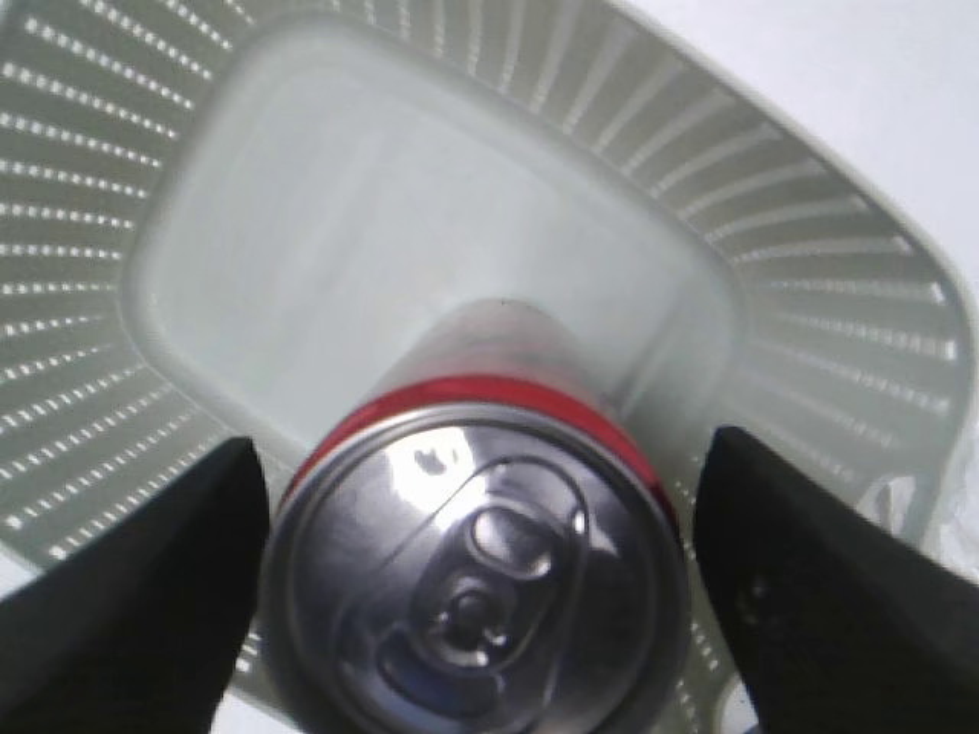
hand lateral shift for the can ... 0.2 cm to the left
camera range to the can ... 8.8 cm
